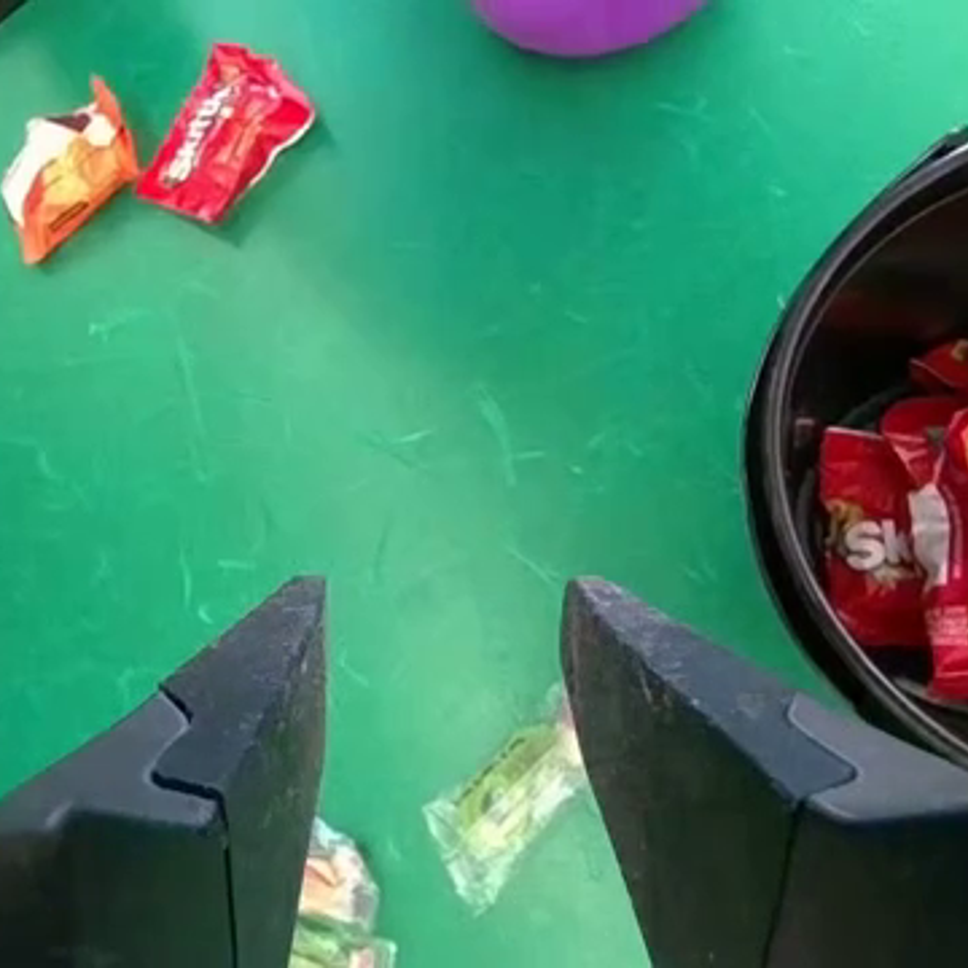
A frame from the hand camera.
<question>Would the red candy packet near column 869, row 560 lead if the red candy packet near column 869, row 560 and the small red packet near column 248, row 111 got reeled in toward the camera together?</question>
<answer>yes</answer>
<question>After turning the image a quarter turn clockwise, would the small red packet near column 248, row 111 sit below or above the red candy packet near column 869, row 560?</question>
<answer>above</answer>
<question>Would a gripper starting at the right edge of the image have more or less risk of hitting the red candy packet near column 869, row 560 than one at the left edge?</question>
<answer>more</answer>
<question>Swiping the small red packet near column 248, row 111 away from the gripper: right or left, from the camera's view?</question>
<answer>left</answer>
